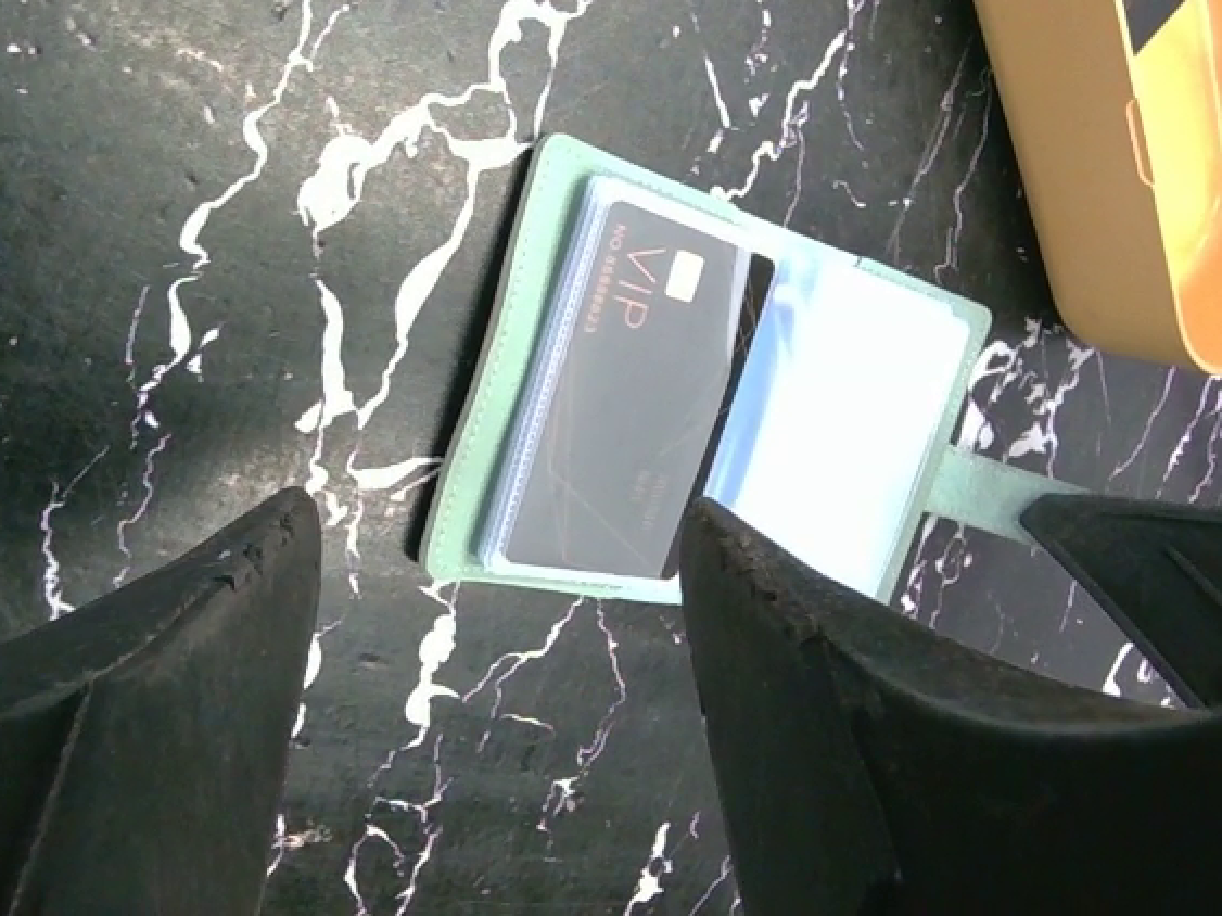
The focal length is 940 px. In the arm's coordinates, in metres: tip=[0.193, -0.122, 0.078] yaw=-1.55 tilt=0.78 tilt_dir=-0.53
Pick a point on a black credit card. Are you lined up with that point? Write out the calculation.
Black credit card: at (665, 320)
Going straight down, the gripper lands at: (363, 424)
Offset right in the image ≈ 0.071 m
Offset up in the image ≈ 0.020 m
Image right, in the arm's axes = (cos(yaw), sin(yaw)) = (cos(-1.55), sin(-1.55)) = (0.021, -1.000)
Image up, in the arm's axes = (-sin(yaw), cos(yaw)) = (1.000, 0.021)
Move = offset right · image right + offset up · image up = 0.071 · (0.021, -1.000) + 0.020 · (1.000, 0.021) = (0.021, -0.071) m
Goal = tip + move = (0.193, -0.122) + (0.021, -0.071) = (0.214, -0.193) m
Distance to move = √(0.021² + (-0.071)²) = 0.074 m
Lined up (within 0.02 m)? 0.074 ≥ 0.02, so no
